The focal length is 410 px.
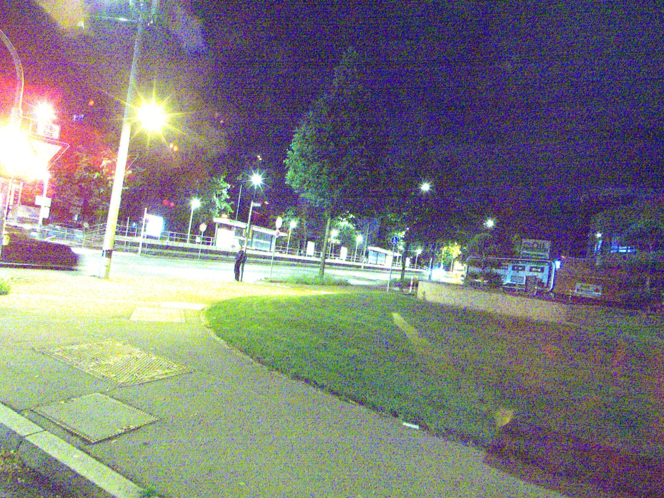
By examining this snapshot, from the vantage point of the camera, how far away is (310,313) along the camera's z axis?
7697mm

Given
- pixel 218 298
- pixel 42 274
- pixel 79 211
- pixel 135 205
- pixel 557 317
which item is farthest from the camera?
pixel 135 205

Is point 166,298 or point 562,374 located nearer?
point 562,374

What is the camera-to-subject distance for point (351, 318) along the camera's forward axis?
23.2 ft

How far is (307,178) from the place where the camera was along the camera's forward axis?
23.8m

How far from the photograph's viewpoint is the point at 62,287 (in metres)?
9.98

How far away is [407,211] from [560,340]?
31213 mm

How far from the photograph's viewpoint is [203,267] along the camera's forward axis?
26243mm

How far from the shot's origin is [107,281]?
12.7m

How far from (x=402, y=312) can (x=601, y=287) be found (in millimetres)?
60181

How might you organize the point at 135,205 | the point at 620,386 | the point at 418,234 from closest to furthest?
the point at 620,386
the point at 418,234
the point at 135,205

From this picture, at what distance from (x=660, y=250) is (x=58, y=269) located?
19131 millimetres

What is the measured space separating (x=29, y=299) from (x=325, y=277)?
1757cm

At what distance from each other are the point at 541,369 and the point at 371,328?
239cm

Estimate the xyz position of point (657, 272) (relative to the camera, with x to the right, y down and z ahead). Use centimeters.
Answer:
(867, 61, 1131)

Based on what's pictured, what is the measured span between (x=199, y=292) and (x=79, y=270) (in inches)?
284

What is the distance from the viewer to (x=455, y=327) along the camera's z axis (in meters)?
6.50

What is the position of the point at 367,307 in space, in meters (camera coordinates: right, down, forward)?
(0.66, 1.06, 7.76)

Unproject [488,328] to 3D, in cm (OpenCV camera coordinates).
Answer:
(242, 120, 644)

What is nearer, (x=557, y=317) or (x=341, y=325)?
(x=341, y=325)

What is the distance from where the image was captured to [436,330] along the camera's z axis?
6363 millimetres

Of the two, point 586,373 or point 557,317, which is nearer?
point 586,373

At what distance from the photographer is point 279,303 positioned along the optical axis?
30.7ft
